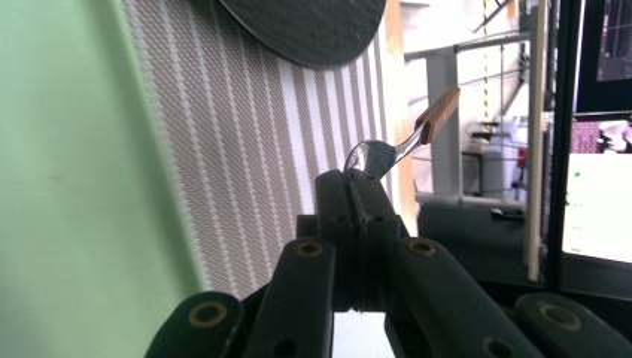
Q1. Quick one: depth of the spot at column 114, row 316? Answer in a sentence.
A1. The distance between the lens and the spot at column 114, row 316 is 11.7 cm.

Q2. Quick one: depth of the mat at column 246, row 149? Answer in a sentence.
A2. The distance between the lens and the mat at column 246, row 149 is 16.6 cm.

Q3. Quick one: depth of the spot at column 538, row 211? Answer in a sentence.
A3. The distance between the lens and the spot at column 538, row 211 is 122.8 cm.

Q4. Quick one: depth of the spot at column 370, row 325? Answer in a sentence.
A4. The distance between the lens and the spot at column 370, row 325 is 29.6 cm.

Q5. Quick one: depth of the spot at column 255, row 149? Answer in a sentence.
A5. The distance between the lens and the spot at column 255, row 149 is 17.1 cm.

